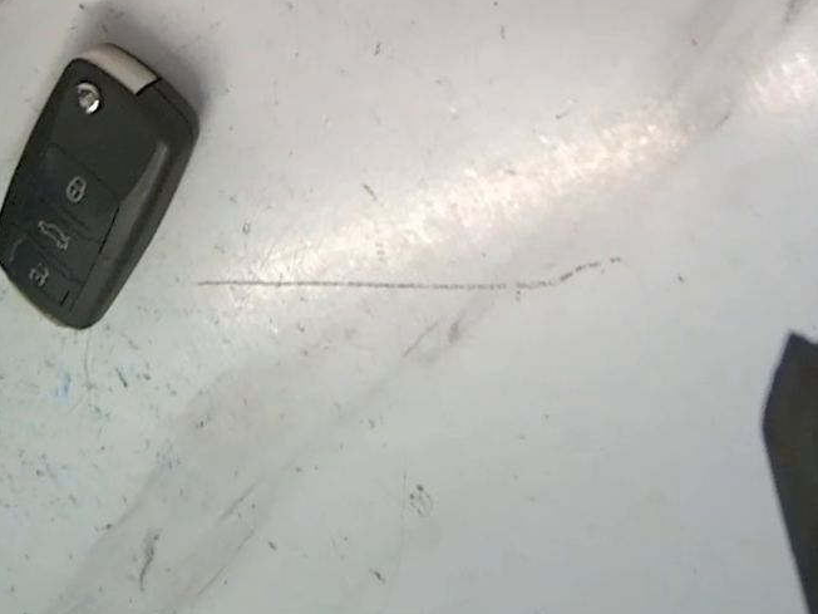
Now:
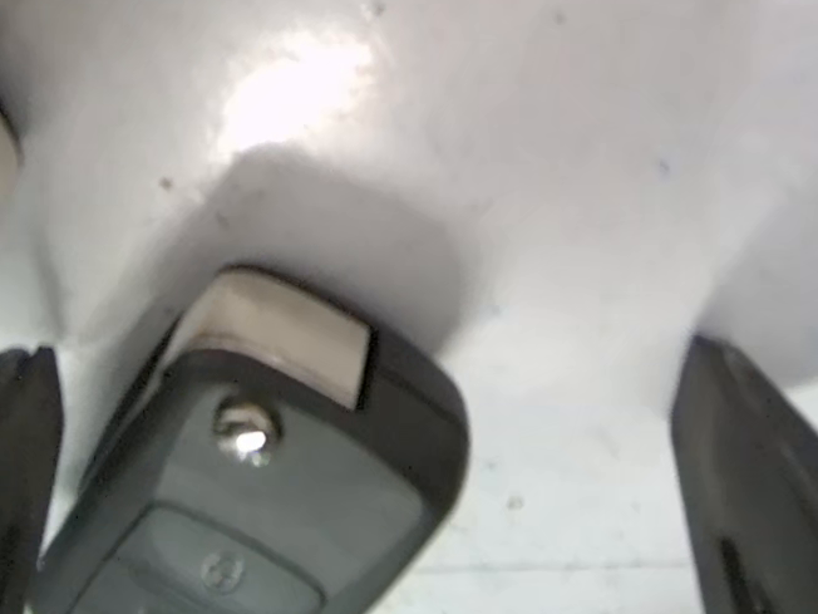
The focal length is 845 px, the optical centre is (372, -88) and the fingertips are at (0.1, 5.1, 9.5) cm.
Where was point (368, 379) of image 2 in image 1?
[147, 87]
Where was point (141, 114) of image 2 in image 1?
out of view
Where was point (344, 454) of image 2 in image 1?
[129, 113]
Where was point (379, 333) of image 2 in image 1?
[163, 82]
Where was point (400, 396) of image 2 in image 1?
[160, 98]
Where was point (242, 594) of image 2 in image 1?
[85, 205]
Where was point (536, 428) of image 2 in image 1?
[251, 172]
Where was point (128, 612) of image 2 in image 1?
[36, 225]
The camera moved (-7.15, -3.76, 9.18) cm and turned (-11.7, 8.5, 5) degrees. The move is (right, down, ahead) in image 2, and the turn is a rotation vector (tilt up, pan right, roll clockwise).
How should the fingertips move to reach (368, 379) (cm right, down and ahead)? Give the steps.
In image 1: (147, 87)
Lens distortion: small
Corrected for the turn = (147, 87) rotated by (11.7, -8.5, -5) degrees = (23, -59)
Disparity in y = -59 - 379 = -438 px
Pixels from centre = -59 - (-88) = 29 px
Depth = (focal length * move down - pixels from centre * move ahead) / disparity = (845 * (-3.76) - 29 * 9.18) / (-438) = (-3177.2 - 266.22) / (-438) = -3443.42 / (-438) = 7.9 cm
Right of the camera ≈ 0.0 cm
Down from the camera ≈ 4.1 cm
From the fingertips = (right, down, depth) - fingertips = (0.0, 4.1, 7.9) - (0.1, 5.1, 9.5) = (-0.1, -1.0, -1.6) cm
Would the fingertips close on that exact spot? maybe
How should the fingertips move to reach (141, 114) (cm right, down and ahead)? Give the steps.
In image 1: out of view, so can't triangulate
Depth ≈ 8.4 cm
Right of the camera = (x - centre x) * depth / focal length = (141 - 372) * 8.4 / 845 = -2.3 cm
Down from the camera = (y - centre y) * depth / focal length = (114 - (-88)) * 8.4 / 845 = 2.0 cm
From the fingertips = (right, down, depth) - fingertips = (-2.3, 2.0, 8.4) - (0.1, 5.1, 9.5) = (-2.4, -3.1, -1.1) cm
Would the fingertips close on that exact spot? no
